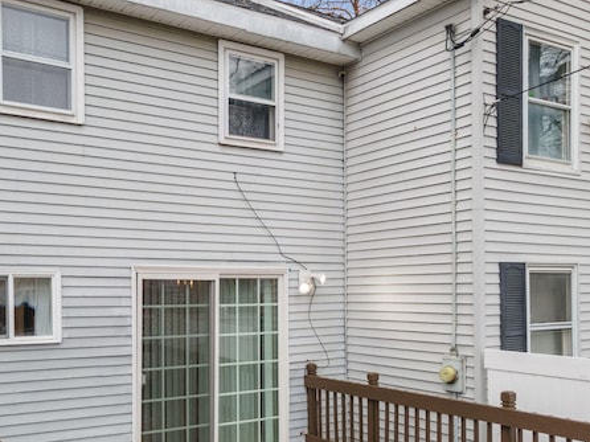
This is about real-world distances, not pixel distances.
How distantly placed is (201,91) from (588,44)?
4221mm

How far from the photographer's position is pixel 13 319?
15.3 ft

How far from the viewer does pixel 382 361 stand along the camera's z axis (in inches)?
245

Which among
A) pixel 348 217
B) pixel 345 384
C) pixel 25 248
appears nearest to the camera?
pixel 25 248

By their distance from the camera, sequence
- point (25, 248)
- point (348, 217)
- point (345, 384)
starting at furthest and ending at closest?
point (348, 217) → point (345, 384) → point (25, 248)

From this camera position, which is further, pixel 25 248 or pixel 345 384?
pixel 345 384

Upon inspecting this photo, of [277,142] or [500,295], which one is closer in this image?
[500,295]

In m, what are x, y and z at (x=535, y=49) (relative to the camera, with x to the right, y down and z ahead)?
(2.43, -1.74, 6.09)

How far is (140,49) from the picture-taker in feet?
18.3

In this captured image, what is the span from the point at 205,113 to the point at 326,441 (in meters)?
3.70

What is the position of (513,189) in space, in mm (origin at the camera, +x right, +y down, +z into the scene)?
(2115, -294, 5703)

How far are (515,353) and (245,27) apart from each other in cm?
406

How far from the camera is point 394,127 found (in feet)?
20.8

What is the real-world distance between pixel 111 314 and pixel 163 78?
7.82 ft

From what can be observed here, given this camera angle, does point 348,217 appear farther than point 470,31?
Yes

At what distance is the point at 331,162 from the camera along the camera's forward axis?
6861 mm

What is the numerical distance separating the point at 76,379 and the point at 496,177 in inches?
170

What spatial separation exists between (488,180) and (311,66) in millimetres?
2519

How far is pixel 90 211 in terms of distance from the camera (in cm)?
514

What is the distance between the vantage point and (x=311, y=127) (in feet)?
22.1

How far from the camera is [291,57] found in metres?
6.61

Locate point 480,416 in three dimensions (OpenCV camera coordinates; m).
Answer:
(1.49, 1.58, 4.61)

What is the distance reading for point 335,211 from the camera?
683cm
